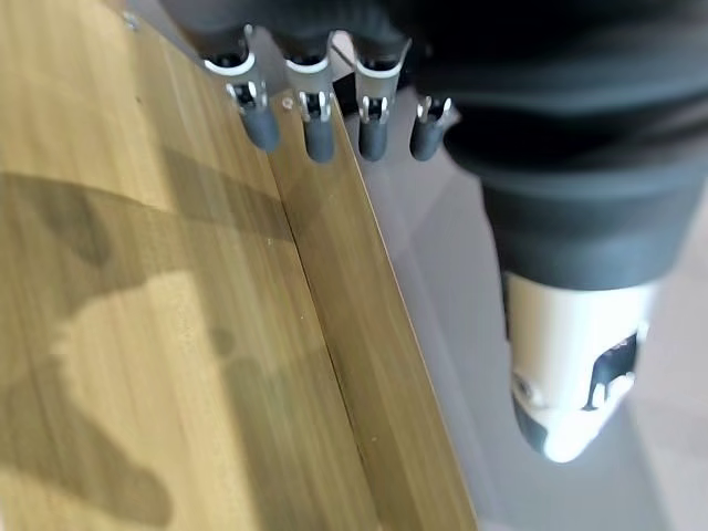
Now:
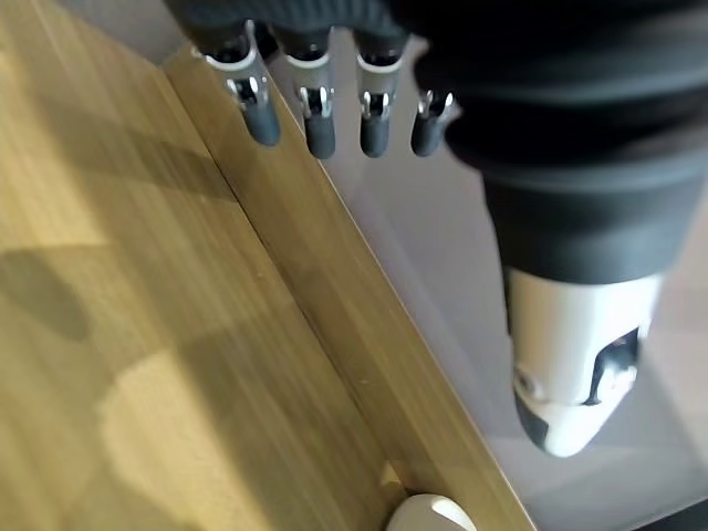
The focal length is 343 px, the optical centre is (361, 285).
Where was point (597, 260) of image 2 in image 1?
on the gripper
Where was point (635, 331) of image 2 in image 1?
on the gripper
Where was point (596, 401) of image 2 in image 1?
on the gripper
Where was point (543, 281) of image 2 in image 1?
on the gripper
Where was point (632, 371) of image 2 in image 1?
on the gripper
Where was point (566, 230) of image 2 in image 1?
on the gripper
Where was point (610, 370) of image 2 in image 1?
on the gripper
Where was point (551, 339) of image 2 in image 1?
on the gripper
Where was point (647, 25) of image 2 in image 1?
on the gripper
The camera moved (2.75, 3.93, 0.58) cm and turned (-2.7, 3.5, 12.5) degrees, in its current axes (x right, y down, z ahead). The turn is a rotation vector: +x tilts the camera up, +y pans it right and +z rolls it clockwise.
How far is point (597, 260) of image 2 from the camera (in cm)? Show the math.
Match in image 1: it moves with the camera, so can't triangulate
Estimated depth ≈ 6.4 cm
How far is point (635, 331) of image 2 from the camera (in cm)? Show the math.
Match in image 1: it moves with the camera, so can't triangulate
Estimated depth ≈ 7.7 cm
